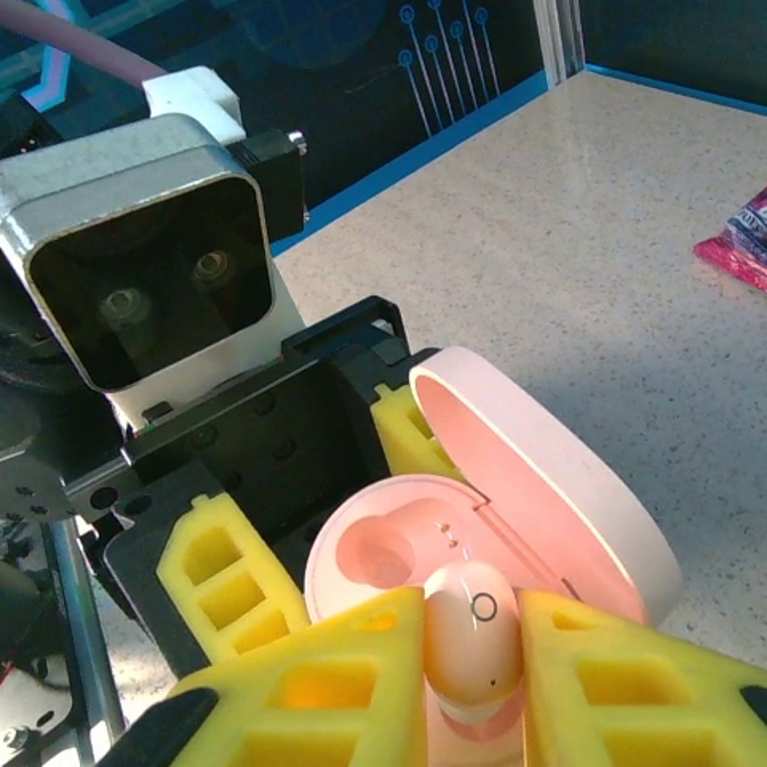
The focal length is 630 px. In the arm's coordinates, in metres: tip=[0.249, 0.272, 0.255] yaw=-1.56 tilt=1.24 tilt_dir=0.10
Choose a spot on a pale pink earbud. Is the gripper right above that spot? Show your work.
Pale pink earbud: pixel (472, 615)
Spot straight below the gripper: (475, 622)
Gap right in the image ≈ 0.001 m
Gap up in the image ≈ -0.001 m
Image right, in the arm's axes = (cos(yaw), sin(yaw)) = (cos(-1.56), sin(-1.56)) = (0.011, -1.000)
Image up, in the arm's axes = (-sin(yaw), cos(yaw)) = (1.000, 0.011)
Move = gap right · image right + gap up · image up = 0.001 · (0.011, -1.000) + (-0.001) · (1.000, 0.011) = (-0.001, -0.001) m
Goal = tip + move = (0.249, 0.272) + (-0.001, -0.001) = (0.248, 0.271) m
Distance to move = √((-0.001)² + (-0.001)²) = 0.001 m
Lined up (within 0.02 m)? 0.001 < 0.02, so yes
